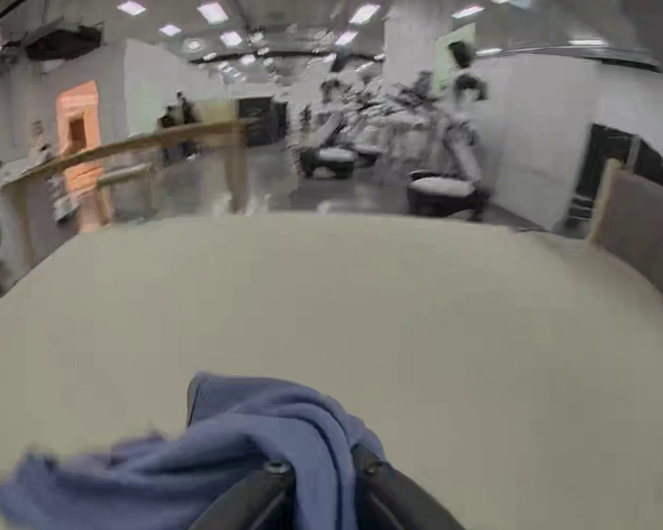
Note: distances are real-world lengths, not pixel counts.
The segment joining the spot at pixel <341, 295> and the spot at pixel <423, 214> has a length of 2.14 meters.
Out of the spot at pixel <298, 182> and the spot at pixel <529, 337>, the one further from the camera is the spot at pixel <298, 182>.
The Euclidean distance from the spot at pixel <529, 337> to the spot at pixel <294, 217> measures 0.65 meters.
The vector from the spot at pixel <548, 249> to the spot at pixel <229, 135> has a length of 1.53 meters.
In this photo, of the spot at pixel <548, 249> and the spot at pixel <341, 295>, the one closer to the camera is the spot at pixel <341, 295>.
